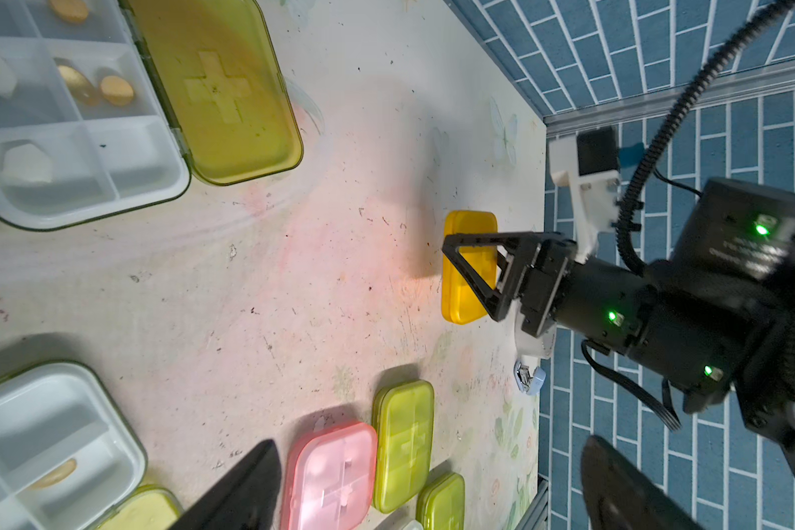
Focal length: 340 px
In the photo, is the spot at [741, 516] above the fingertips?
No.
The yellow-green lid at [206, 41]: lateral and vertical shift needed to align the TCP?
Left by 12.6 centimetres / up by 10.2 centimetres.
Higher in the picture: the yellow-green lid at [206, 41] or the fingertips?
The yellow-green lid at [206, 41].
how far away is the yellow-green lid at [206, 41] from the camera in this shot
18.9 centimetres.
